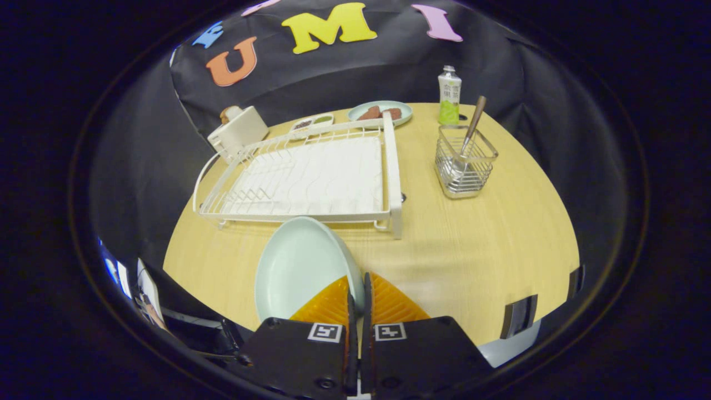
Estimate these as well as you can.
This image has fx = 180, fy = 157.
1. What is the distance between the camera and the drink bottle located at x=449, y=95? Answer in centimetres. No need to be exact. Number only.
31
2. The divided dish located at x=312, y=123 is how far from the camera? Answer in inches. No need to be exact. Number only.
21
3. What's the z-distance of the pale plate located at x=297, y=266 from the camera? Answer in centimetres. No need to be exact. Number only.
19
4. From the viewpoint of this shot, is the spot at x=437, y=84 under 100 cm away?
yes
